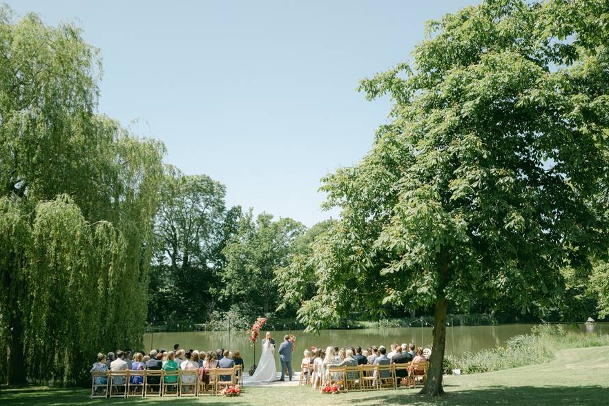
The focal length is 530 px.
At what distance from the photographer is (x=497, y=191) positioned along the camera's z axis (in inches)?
417

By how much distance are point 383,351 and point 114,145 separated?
39.9 ft

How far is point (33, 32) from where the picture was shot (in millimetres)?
16947

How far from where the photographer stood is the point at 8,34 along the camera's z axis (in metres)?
16.6

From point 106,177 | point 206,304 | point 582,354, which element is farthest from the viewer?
point 206,304

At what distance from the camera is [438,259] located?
1177 centimetres

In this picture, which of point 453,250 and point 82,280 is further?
point 82,280

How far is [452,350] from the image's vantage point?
2712 cm

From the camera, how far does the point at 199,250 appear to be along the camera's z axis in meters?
61.0

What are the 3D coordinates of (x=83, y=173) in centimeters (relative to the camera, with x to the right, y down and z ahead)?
(-718, -95, 1738)

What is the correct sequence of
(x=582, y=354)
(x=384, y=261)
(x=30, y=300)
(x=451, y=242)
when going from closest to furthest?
(x=451, y=242) < (x=384, y=261) < (x=30, y=300) < (x=582, y=354)

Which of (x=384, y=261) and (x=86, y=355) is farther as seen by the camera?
(x=86, y=355)

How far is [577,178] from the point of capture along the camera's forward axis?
1157 cm

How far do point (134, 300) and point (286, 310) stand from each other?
131 ft

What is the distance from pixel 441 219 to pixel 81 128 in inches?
508

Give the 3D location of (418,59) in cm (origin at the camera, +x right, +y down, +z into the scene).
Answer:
(278, -350, 1290)

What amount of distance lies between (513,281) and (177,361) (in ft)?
34.2

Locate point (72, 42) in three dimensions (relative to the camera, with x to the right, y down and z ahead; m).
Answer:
(-7.77, -5.39, 18.00)

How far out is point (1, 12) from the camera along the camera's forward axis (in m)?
17.7

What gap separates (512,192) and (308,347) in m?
25.5

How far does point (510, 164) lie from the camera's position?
11690mm

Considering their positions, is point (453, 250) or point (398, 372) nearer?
point (453, 250)

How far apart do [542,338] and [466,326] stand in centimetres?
2564
